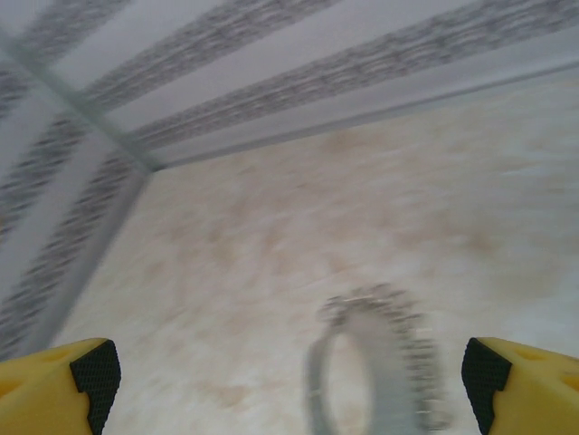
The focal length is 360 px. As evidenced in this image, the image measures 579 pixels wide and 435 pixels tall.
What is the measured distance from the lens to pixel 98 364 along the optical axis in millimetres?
85

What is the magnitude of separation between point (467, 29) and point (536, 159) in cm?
19.2

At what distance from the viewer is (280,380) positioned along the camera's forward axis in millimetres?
396

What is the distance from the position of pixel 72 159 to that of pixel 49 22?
281mm

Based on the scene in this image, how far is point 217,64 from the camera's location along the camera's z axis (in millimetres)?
615

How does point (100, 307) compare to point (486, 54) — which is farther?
point (100, 307)

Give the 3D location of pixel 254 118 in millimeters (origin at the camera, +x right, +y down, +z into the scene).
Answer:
(-69, -202, 698)

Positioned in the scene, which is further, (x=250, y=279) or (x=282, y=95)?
(x=282, y=95)

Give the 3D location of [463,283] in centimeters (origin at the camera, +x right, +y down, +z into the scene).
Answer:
(17.1, 6.1, 34.7)

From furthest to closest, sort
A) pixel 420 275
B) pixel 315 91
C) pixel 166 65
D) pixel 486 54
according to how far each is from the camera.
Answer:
pixel 166 65 > pixel 315 91 > pixel 486 54 > pixel 420 275

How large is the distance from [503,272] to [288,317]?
24.0cm

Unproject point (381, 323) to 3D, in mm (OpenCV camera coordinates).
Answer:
(96, 106, 371)

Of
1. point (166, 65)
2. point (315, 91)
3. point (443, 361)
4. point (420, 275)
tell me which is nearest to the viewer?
point (443, 361)

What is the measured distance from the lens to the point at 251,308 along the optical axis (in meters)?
0.478

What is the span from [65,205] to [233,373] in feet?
1.986

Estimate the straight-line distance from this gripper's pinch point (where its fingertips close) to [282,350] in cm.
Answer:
34.3

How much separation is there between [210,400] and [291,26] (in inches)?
20.33

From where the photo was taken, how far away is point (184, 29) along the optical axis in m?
0.575

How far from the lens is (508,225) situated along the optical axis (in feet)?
1.165

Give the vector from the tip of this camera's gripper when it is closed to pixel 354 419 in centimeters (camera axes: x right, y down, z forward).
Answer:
(6.0, 15.0, 23.9)

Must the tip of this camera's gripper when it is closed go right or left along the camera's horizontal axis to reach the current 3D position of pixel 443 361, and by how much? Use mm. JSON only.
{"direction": "right", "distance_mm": 138}

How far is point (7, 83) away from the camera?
0.718 meters

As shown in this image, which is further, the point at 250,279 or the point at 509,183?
the point at 250,279

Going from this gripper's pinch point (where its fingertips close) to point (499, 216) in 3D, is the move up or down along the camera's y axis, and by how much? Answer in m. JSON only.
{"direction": "up", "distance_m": 0.041}

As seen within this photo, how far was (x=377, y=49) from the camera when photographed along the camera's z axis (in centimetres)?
50.2

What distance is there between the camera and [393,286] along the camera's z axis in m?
0.386

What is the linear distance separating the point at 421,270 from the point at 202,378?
305mm
